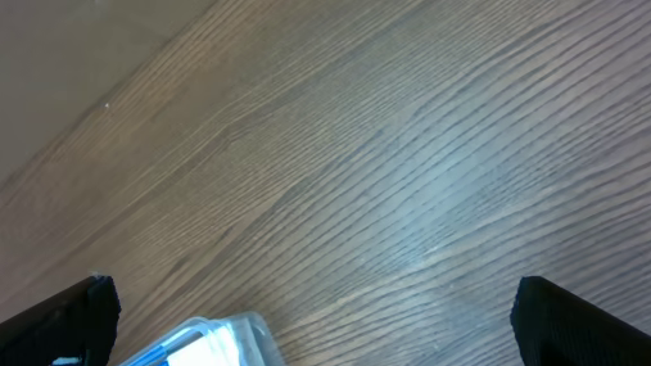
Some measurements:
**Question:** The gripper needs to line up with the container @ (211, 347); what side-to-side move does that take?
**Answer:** left 9.4 cm

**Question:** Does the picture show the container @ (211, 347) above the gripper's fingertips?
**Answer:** no

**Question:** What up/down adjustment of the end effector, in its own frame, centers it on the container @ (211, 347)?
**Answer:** down 26.4 cm

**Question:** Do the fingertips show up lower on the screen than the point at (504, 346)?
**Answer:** no

